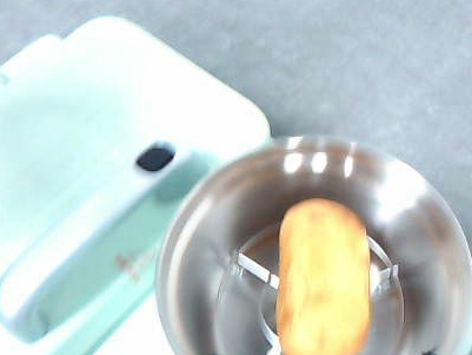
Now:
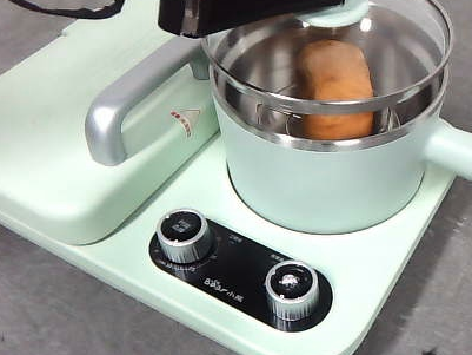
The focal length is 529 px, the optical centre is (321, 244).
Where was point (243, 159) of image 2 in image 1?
out of view
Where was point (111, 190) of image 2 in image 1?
out of view
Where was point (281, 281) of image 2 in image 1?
out of view
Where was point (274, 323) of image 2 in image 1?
out of view
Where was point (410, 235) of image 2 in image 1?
out of view
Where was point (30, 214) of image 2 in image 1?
out of view
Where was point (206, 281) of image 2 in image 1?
out of view
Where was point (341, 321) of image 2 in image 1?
out of view
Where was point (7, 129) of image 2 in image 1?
out of view
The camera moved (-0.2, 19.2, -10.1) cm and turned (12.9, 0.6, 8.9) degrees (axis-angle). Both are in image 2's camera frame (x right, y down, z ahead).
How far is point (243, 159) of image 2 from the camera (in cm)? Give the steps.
Match in image 1: out of view, so can't triangulate
Depth ≈ 35.3 cm
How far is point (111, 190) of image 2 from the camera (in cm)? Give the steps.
Match in image 1: out of view, so can't triangulate
Depth ≈ 35.8 cm
